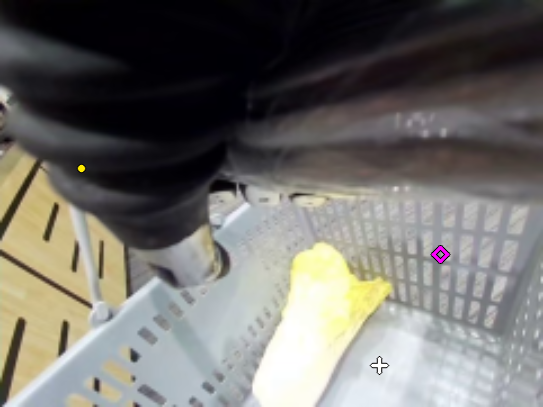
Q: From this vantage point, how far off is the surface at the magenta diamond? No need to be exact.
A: 23 cm.
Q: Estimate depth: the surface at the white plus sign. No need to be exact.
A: 26 cm.
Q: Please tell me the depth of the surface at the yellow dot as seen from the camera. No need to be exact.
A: 5 cm.
